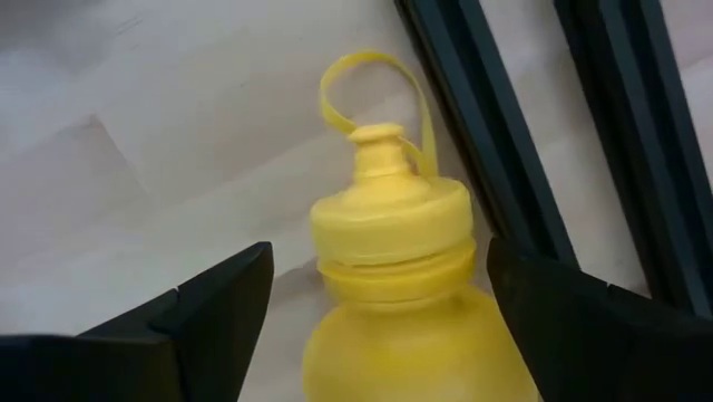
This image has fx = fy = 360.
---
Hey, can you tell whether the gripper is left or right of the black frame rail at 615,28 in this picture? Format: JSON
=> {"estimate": "left"}
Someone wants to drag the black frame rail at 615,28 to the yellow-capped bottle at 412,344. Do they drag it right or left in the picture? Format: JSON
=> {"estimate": "left"}
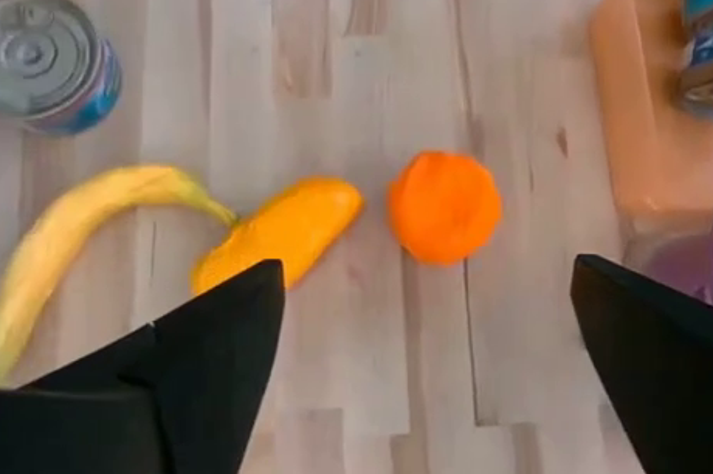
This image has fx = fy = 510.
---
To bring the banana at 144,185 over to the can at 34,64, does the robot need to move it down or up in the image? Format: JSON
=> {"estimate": "up"}
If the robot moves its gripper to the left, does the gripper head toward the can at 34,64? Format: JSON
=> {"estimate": true}
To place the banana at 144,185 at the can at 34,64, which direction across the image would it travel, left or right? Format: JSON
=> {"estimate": "left"}
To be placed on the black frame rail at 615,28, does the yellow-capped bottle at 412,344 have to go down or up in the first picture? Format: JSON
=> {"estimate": "up"}
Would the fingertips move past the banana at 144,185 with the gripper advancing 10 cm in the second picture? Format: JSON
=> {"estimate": false}
